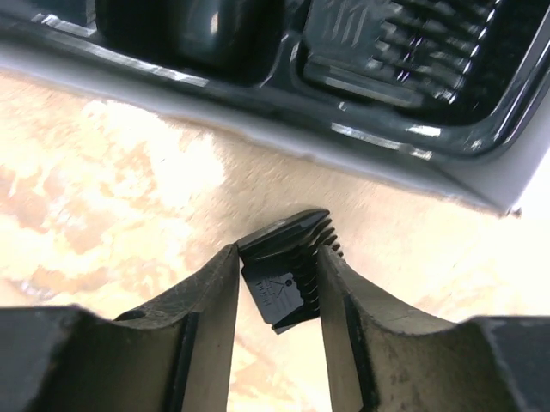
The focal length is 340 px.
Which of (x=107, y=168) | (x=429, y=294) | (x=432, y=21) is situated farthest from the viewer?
(x=429, y=294)

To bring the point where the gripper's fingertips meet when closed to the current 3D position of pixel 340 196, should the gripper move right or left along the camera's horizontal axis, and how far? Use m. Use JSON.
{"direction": "right", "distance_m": 0.028}

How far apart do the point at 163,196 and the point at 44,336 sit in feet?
0.422

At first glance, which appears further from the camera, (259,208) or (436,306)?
(436,306)

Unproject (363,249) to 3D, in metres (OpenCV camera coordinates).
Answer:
(0.040, 0.019, 0.166)

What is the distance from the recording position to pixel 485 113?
0.090 meters

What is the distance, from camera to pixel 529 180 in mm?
90

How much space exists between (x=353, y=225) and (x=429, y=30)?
0.091 m

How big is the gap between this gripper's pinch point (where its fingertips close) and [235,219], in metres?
0.027

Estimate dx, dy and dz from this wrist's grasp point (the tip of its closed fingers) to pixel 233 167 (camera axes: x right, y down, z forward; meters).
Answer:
(-0.020, -0.037, 0.001)

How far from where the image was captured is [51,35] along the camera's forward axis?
0.081 meters

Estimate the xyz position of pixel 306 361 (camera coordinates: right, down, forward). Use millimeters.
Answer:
(14, 87, 194)

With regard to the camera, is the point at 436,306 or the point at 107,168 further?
the point at 436,306

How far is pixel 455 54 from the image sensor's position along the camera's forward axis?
0.298 feet

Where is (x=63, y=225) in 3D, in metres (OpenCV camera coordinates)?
(-0.105, 0.007, 0.160)

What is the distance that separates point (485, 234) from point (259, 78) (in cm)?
13.8

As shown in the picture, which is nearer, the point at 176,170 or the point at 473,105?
the point at 473,105

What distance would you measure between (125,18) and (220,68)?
2.6 centimetres

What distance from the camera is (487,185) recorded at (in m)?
0.093

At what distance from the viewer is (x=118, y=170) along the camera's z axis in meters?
0.150

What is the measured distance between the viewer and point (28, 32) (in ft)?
0.265

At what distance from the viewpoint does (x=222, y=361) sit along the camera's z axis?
9.9cm

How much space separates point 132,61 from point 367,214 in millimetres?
115

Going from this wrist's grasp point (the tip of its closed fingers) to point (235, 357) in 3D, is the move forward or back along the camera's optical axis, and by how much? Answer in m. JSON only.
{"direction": "forward", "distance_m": 0.043}

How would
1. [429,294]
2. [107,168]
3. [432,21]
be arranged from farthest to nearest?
[429,294] > [107,168] > [432,21]

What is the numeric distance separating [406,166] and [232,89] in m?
0.051

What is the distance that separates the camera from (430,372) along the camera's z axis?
43 mm
